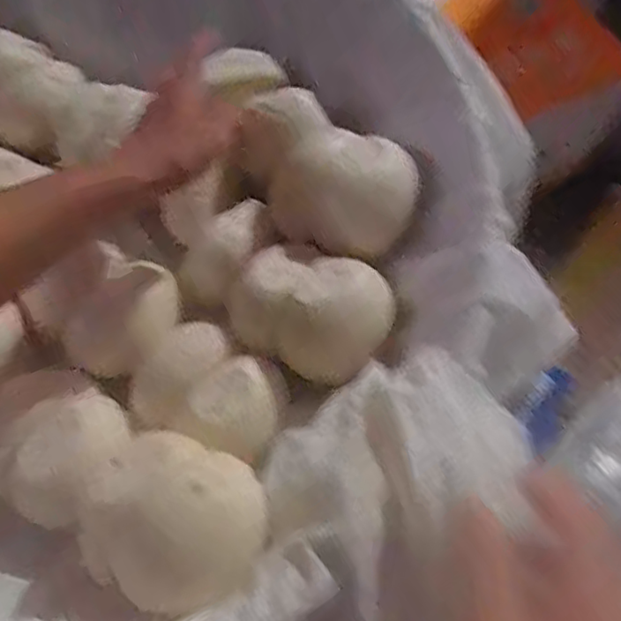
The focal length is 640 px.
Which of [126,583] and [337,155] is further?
[337,155]

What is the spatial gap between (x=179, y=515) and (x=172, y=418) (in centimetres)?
8.0

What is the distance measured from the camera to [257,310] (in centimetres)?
48.3

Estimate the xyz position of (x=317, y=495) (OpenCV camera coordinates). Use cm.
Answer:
(0.4, 11.4, 39.5)

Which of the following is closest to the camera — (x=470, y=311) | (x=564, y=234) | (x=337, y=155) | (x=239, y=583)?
(x=239, y=583)

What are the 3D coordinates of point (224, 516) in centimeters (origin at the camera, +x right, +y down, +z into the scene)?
(-5.5, 13.1, 40.8)

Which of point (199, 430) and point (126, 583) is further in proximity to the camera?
point (199, 430)

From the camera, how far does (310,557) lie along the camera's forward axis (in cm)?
36.8

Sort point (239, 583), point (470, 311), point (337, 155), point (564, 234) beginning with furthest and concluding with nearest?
1. point (564, 234)
2. point (337, 155)
3. point (470, 311)
4. point (239, 583)

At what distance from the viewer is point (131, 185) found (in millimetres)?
427

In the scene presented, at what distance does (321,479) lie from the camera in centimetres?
40.1

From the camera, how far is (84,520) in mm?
409

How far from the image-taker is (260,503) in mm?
418

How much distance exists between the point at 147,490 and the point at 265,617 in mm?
109

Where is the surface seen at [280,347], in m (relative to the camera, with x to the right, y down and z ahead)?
(-0.023, 0.028, 0.494)

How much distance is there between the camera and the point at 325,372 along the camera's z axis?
1.655 ft

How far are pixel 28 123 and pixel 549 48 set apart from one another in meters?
0.564

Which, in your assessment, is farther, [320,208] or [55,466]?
[320,208]

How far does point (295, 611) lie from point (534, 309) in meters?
0.266

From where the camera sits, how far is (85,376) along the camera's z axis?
51.1 centimetres

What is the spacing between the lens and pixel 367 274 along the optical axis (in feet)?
1.596

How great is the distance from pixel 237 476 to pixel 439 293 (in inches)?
7.78

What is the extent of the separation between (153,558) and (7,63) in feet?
1.578
